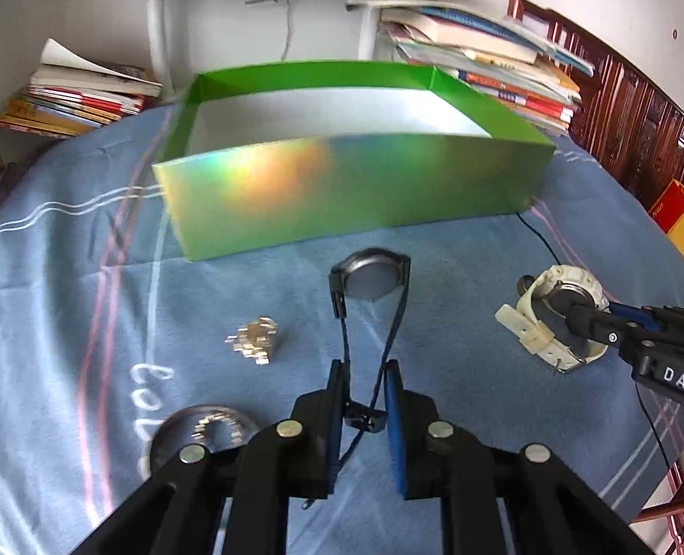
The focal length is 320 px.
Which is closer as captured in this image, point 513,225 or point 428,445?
point 428,445

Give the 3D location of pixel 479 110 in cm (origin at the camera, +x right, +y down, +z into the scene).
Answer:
(13.5, -17.1, 26.8)

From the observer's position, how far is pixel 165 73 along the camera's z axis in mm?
375

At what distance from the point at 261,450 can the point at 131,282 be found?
165 mm

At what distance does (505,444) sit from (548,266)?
5.78 inches

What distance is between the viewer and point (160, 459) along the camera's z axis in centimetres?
11.1

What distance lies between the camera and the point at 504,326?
0.564ft

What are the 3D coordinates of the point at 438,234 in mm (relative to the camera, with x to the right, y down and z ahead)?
(69, -31, 218)

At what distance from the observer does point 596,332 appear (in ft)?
0.433

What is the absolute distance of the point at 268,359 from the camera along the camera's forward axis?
0.477 ft

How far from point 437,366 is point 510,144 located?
6.09 inches

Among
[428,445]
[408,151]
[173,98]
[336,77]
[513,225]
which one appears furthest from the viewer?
[173,98]

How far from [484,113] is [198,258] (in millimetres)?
285

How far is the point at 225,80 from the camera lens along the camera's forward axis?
26.3 centimetres

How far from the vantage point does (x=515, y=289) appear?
0.629 ft

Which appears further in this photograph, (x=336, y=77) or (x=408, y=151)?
(x=336, y=77)

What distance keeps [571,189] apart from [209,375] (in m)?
0.391

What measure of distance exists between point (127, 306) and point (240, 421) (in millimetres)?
103

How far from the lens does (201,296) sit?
172mm

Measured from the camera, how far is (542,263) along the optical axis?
210 millimetres

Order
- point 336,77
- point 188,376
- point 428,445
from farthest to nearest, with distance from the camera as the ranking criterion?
point 336,77 > point 188,376 > point 428,445

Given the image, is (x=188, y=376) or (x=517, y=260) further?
(x=517, y=260)

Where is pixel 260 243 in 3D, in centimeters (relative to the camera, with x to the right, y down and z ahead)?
(-5.1, -2.1, 19.3)
